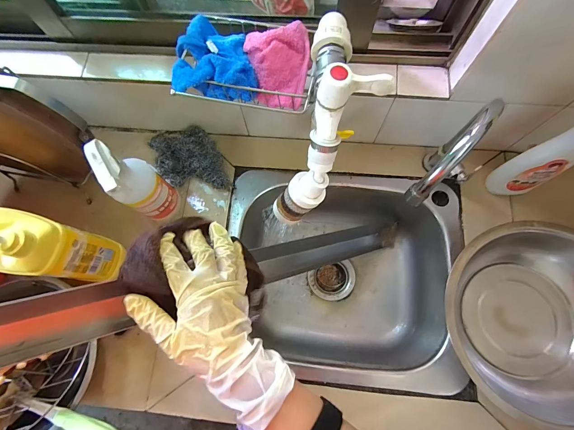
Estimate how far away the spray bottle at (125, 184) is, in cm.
45.3
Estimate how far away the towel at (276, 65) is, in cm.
38.8
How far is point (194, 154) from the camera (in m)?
0.529
